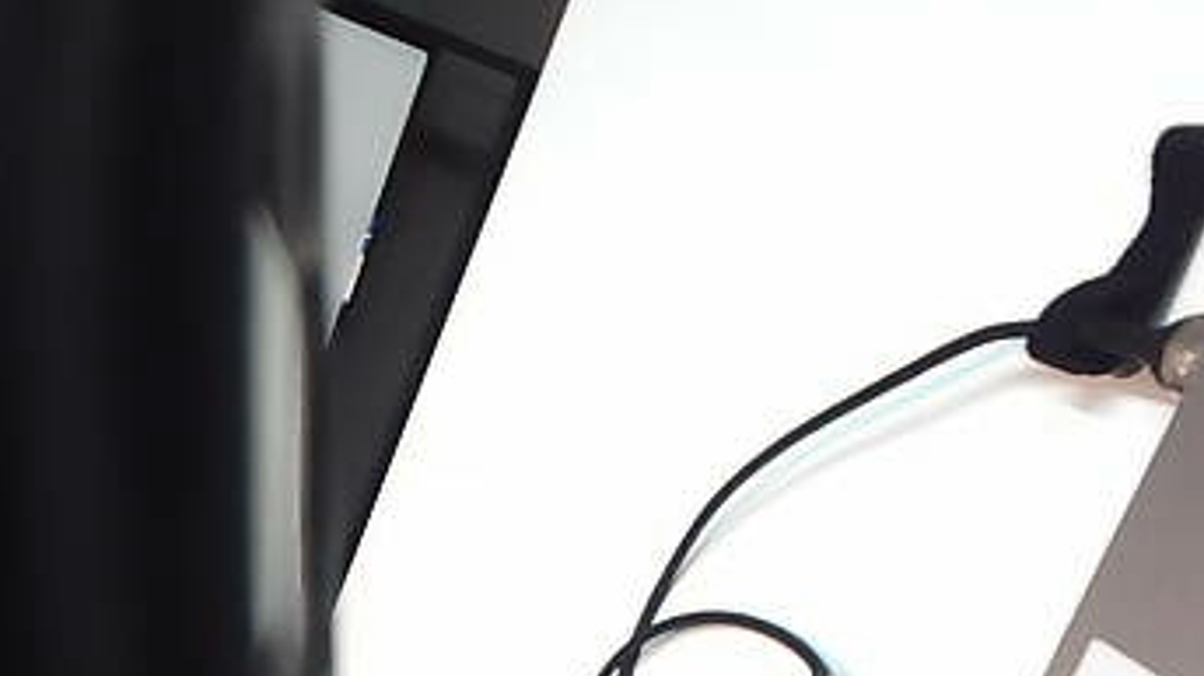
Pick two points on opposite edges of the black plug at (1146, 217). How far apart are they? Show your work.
True size ≈ 4.7 cm
Endpoints: (1083, 377), (1183, 126)
Size in the image = √((1183 - 1083)² + (377 - 126)²) = 270 px
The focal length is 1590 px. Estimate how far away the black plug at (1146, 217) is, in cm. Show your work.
Depth = focal length · true size / size in the image = 1590 · 4.7 / 270 = 27.7 cm
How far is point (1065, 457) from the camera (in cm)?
30.1
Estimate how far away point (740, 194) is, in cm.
48.4
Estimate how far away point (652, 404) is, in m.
0.50
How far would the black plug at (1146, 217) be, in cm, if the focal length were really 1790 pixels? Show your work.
Depth = focal length · true size / size in the image = 1790 · 4.7 / 270 = 31.2 cm
